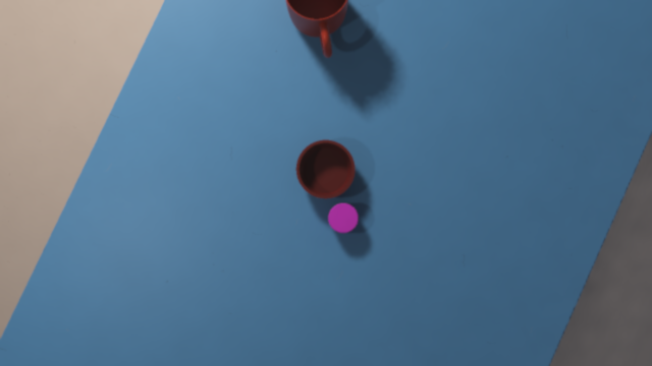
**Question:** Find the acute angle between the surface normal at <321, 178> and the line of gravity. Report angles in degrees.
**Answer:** 0

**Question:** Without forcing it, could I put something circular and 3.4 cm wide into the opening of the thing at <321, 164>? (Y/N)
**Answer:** Y

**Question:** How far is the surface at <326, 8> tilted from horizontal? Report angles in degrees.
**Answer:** 0

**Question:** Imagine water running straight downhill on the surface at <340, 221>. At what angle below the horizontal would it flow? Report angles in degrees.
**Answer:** 0

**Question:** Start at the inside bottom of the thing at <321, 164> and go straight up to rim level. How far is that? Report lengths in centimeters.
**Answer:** 2.6

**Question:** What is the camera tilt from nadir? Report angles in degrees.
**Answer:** 3

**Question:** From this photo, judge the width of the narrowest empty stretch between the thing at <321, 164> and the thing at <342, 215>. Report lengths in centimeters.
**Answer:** 1.0

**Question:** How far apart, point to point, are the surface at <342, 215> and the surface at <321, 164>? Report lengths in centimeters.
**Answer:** 7.3

